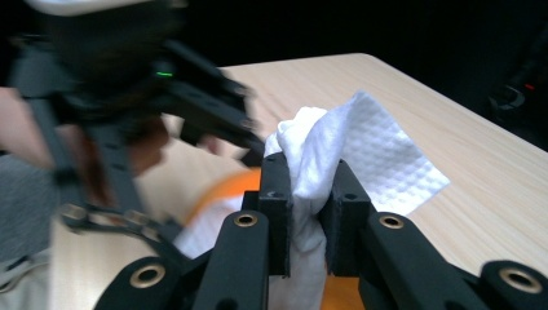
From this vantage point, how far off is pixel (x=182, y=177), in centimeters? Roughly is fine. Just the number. 29
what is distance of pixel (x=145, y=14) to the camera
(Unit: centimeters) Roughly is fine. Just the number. 12
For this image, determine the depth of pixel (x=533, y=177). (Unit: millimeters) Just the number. 356
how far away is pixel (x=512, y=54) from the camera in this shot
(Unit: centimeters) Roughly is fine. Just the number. 129
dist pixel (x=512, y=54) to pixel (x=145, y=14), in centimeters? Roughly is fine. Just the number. 169
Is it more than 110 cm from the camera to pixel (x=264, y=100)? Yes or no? No
